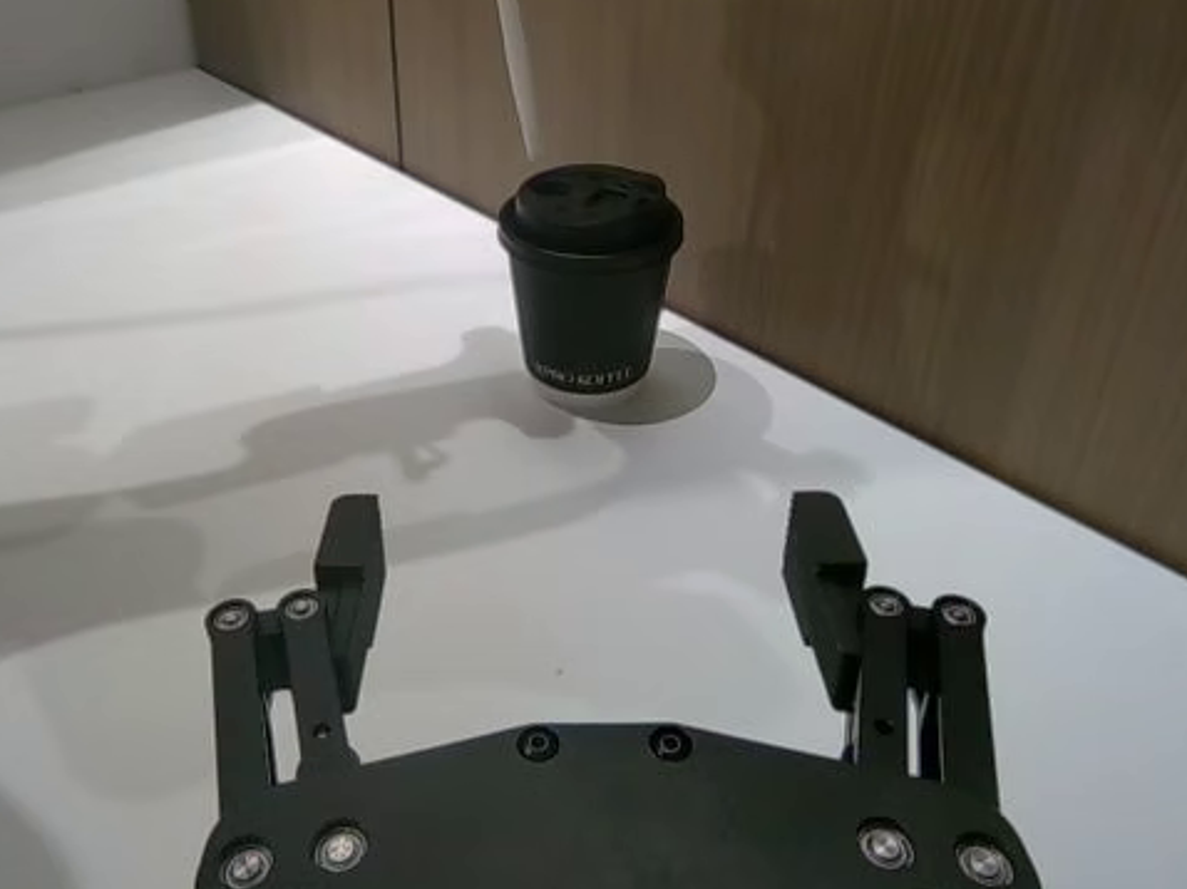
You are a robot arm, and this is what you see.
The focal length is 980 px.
**how wide the cup at (589, 284) is?
(1) 15.6 centimeters (2) 7.3 centimeters**
2

**wondering how long the cup at (589, 284) is
(1) 2.6 centimeters (2) 11.4 centimeters (3) 5.4 centimeters**
2

